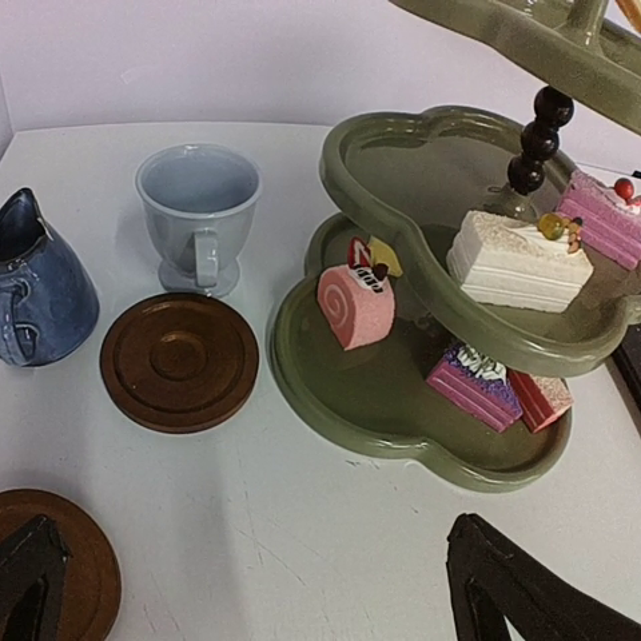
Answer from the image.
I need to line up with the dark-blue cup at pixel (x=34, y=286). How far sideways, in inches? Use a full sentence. The off-center distance of the dark-blue cup at pixel (x=34, y=286) from the gripper centerline is 6 in to the left.
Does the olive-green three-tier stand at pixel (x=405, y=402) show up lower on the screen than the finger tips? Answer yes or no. No.
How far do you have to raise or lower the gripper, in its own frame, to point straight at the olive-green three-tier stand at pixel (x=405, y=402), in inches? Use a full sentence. The TCP, moving up or down in the tool frame to center on the olive-green three-tier stand at pixel (x=405, y=402), needs to go 4 in down.
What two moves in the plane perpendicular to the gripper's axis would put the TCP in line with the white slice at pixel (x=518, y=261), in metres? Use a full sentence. The in-plane displacement from the gripper axis to the white slice at pixel (x=518, y=261) amounts to 0.12 m to the right and 0.03 m up.
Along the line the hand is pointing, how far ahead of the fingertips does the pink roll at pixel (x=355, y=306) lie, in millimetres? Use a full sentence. The remaining forward travel before the fingers are even with the pink roll at pixel (x=355, y=306) is 219 mm.
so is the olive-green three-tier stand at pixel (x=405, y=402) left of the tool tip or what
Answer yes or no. No
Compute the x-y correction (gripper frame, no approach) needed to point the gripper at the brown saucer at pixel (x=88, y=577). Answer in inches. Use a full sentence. To line the gripper up with the brown saucer at pixel (x=88, y=577) in its own frame, it should move 4 in to the left and 5 in down.
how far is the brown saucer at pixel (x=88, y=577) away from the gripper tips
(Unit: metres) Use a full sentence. The brown saucer at pixel (x=88, y=577) is located 0.18 m from the end effector's fingertips.
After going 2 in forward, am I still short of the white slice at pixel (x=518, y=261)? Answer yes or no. Yes
